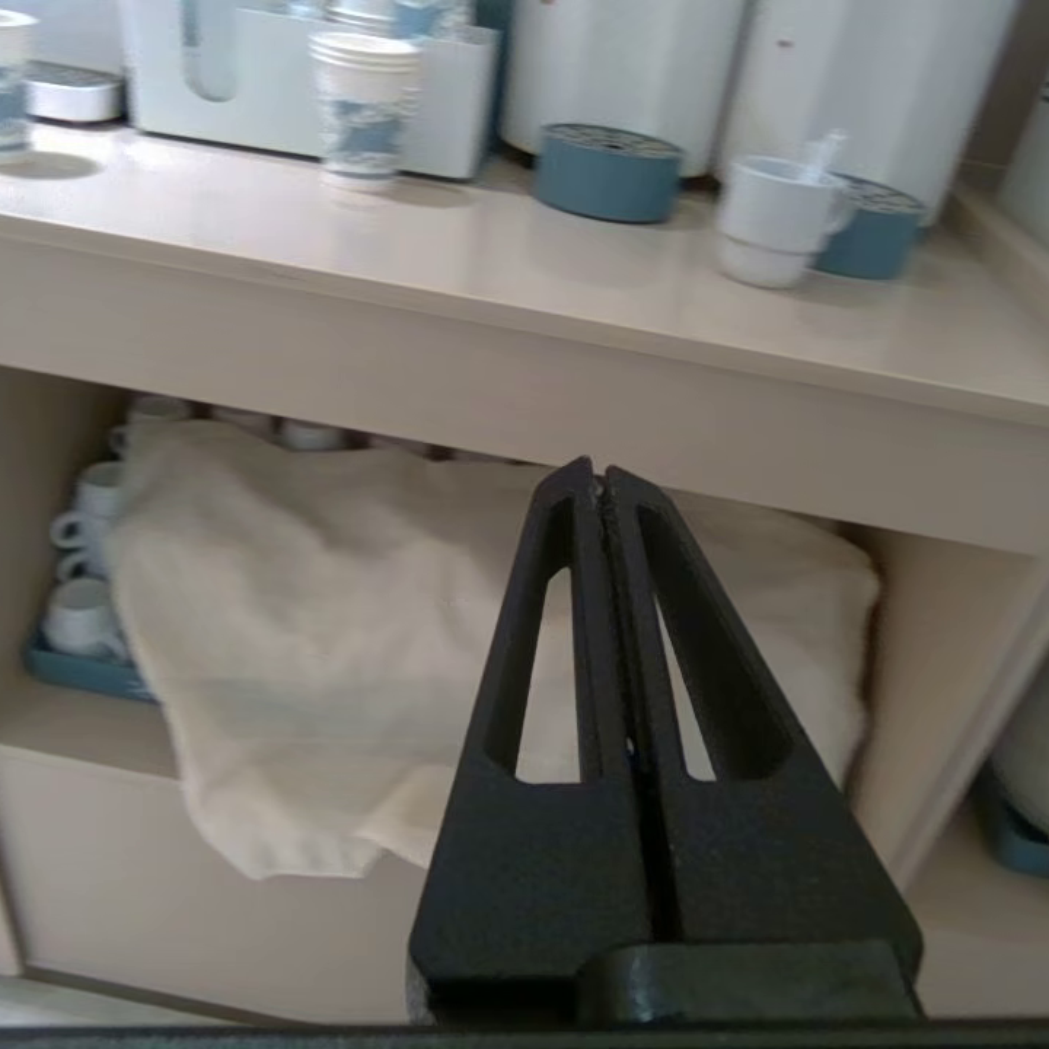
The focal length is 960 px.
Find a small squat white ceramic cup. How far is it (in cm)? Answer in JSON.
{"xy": [784, 209], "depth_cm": 62.9}
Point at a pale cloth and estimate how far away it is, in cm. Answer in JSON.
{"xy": [312, 563], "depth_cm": 86.7}
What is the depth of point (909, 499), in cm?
60.6
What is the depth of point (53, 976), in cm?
106.4
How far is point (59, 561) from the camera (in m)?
0.95
